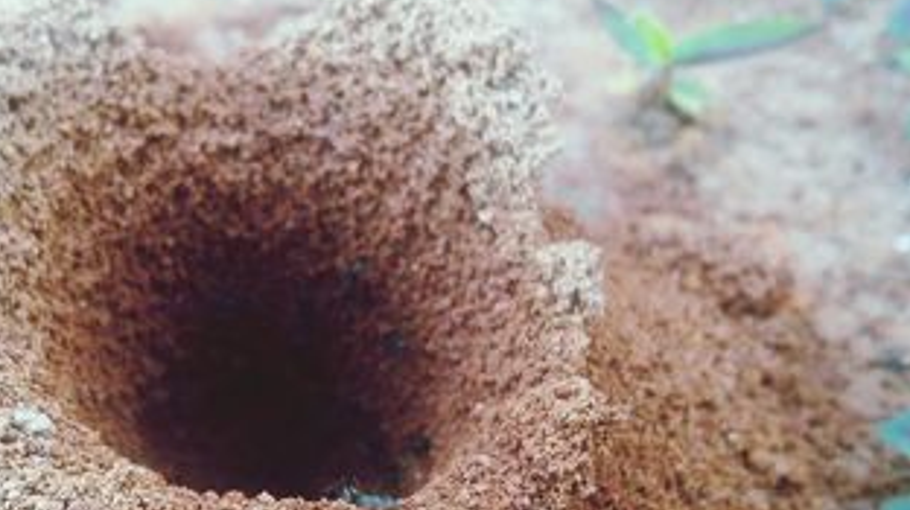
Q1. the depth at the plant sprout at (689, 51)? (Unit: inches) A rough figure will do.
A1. Its depth is about 5 inches.

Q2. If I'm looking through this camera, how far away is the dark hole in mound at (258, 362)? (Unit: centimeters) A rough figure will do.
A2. 12 centimeters, roughly.

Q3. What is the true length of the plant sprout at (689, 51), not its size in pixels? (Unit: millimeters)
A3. Estimated 12 millimeters.

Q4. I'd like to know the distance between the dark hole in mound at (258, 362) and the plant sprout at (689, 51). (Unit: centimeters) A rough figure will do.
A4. approx 3 centimeters

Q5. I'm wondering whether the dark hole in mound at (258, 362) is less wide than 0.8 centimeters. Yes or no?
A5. No.

